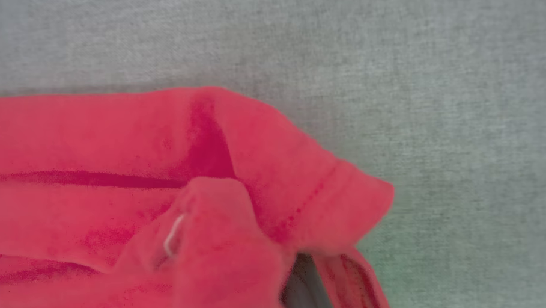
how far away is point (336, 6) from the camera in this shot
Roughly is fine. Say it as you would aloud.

twelve centimetres

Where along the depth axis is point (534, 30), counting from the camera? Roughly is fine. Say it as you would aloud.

eleven centimetres

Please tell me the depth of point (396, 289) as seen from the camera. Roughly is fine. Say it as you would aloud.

eleven centimetres

